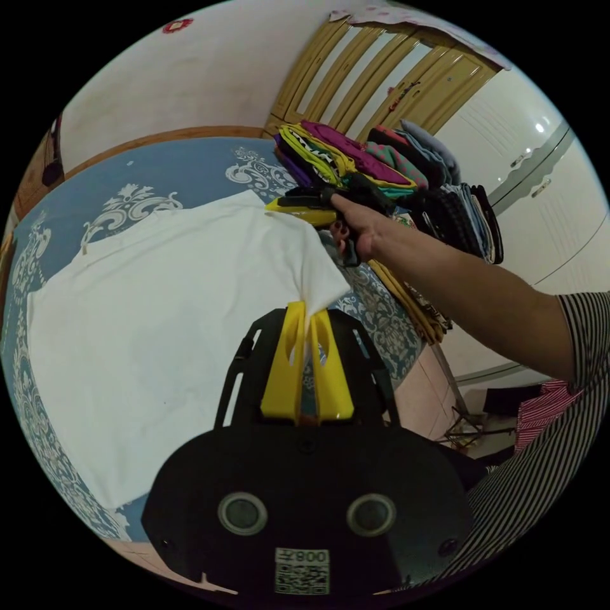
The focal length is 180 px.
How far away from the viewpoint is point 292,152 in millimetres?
632

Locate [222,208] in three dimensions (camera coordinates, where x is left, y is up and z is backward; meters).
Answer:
(0.259, 0.305, -0.448)

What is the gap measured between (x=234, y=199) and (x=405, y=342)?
73.7 cm

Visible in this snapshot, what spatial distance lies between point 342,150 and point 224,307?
0.681 meters

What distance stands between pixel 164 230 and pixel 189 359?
348mm

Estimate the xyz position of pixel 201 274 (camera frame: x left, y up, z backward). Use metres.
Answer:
(0.243, 0.081, -0.359)

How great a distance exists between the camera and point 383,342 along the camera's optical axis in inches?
19.88

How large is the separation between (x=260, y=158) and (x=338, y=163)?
1.442 ft

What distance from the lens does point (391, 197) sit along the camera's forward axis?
704 mm

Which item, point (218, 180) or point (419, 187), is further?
point (419, 187)

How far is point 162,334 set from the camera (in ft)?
0.911

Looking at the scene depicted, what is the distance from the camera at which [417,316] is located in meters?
0.583

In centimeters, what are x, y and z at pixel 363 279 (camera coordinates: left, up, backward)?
(-18.6, 10.3, -57.9)

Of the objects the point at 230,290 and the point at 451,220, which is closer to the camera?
the point at 230,290

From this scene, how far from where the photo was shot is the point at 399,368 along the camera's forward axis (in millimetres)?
495

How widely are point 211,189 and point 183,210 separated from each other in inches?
5.80

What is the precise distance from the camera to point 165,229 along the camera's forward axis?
35.5 centimetres

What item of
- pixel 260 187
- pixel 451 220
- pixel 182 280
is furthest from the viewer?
pixel 451 220

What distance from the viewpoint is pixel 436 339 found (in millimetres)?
558

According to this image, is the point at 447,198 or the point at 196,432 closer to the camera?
the point at 196,432

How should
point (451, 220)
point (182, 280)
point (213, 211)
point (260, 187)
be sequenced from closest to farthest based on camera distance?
point (182, 280) → point (213, 211) → point (260, 187) → point (451, 220)

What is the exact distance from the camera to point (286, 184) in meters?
0.650

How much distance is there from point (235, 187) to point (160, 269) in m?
0.417
